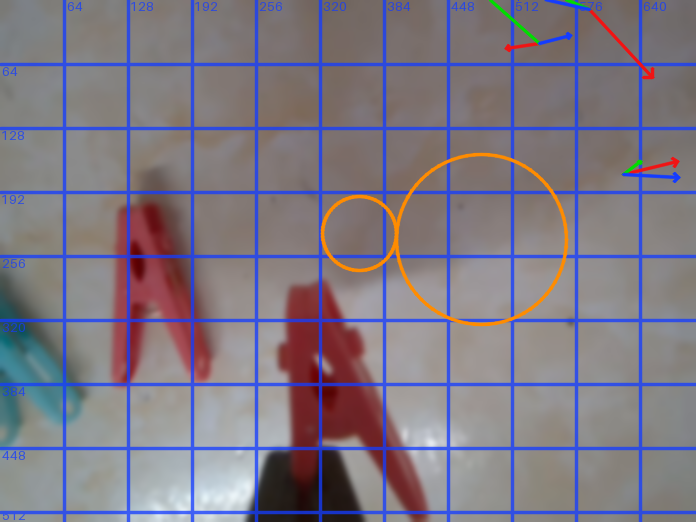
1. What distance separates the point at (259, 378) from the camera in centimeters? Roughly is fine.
That's 14 cm.
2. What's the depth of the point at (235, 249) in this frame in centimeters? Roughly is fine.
That's 13 cm.
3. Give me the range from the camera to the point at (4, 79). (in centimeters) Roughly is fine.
Roughly 11 cm.
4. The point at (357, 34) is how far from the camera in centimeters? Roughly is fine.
Roughly 12 cm from the viewpoint.
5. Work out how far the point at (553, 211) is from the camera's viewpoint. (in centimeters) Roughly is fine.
I'd estimate 13 cm.
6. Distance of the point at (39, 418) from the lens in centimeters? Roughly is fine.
Depth: 14 cm.
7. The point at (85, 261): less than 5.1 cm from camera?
no
